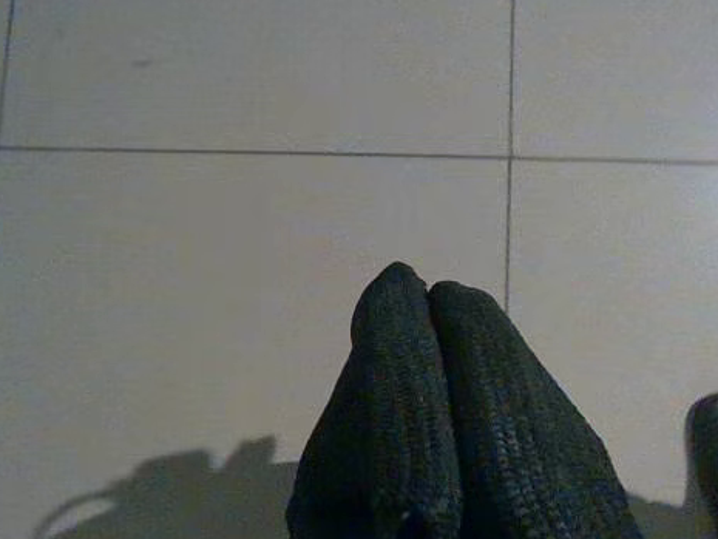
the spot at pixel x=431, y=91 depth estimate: 26 in
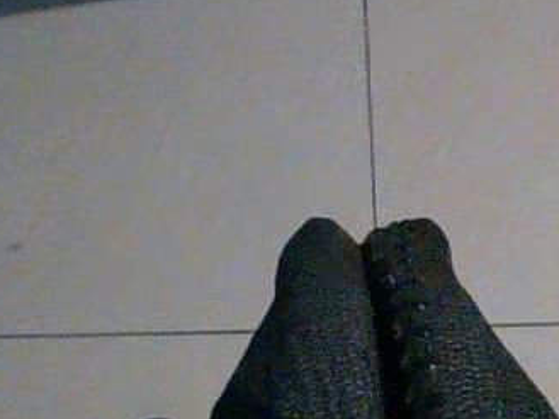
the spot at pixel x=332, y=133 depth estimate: 26 in
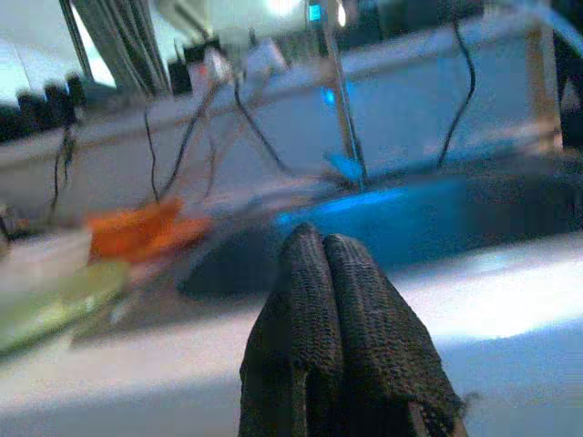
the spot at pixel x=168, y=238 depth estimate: 21 in
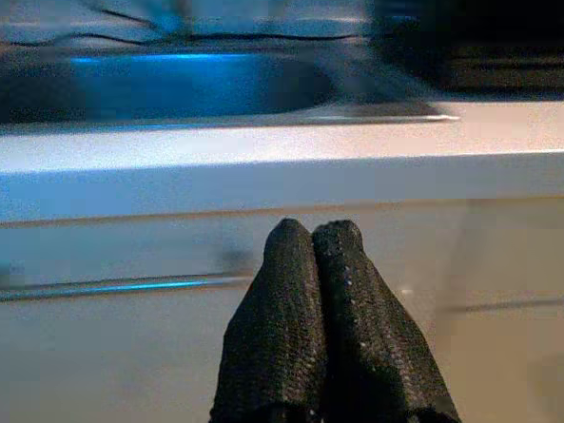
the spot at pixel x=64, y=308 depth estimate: 12 in
